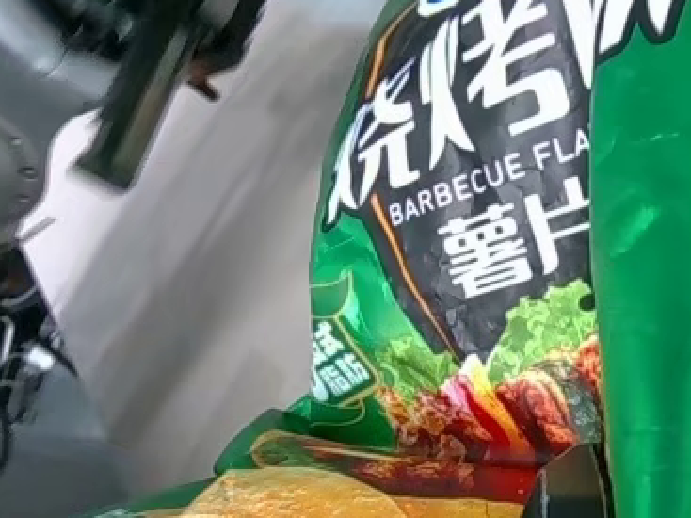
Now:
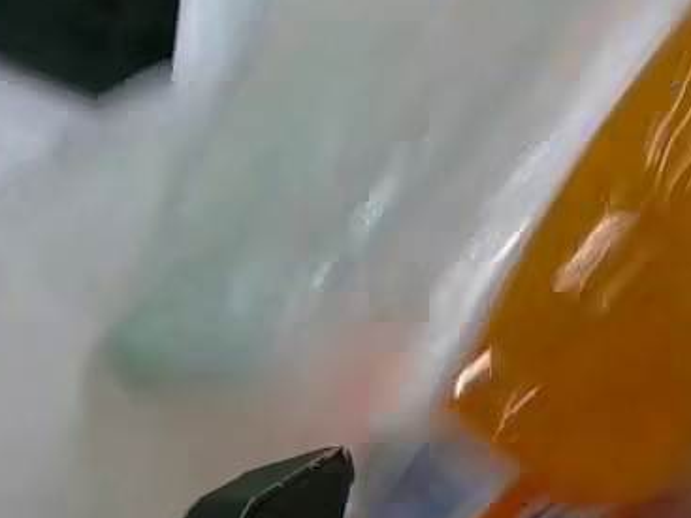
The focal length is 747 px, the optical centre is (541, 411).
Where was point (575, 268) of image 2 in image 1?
out of view
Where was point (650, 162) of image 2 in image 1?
out of view
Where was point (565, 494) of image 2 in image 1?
out of view
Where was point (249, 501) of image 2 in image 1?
on the gripper
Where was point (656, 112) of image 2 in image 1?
out of view
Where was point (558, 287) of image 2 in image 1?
out of view
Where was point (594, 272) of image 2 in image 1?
out of view
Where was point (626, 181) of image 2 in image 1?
out of view
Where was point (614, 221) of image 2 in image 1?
out of view
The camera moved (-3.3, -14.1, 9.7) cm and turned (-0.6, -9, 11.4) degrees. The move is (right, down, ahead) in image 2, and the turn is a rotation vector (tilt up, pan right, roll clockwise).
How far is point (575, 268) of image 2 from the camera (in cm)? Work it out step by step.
Same point in image 1: out of view, so can't triangulate
Estimated depth ≈ 9.4 cm
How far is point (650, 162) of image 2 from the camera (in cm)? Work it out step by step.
Same point in image 1: out of view, so can't triangulate
Estimated depth ≈ 8.9 cm
